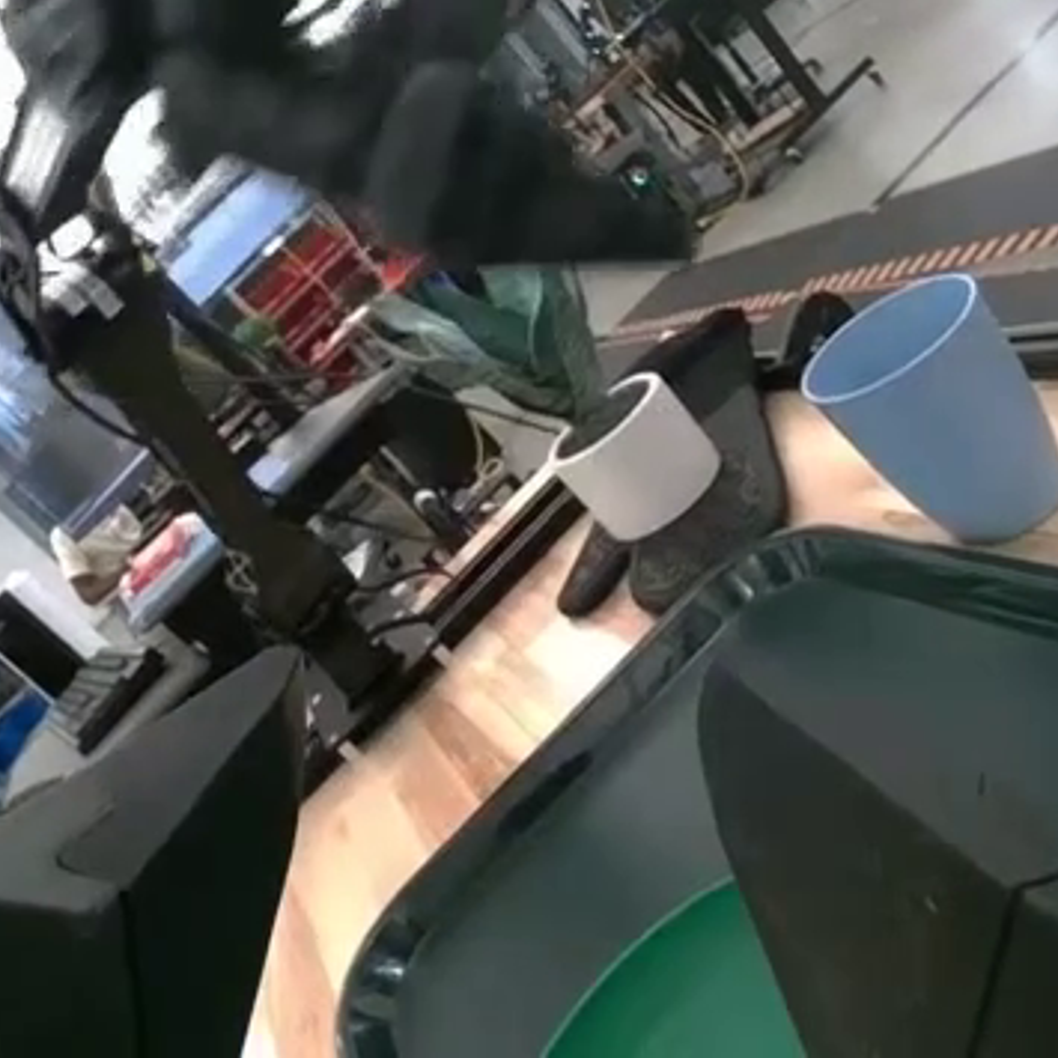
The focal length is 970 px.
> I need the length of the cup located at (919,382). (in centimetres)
About 12.4 cm
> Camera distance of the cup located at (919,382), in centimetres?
About 39.9 cm
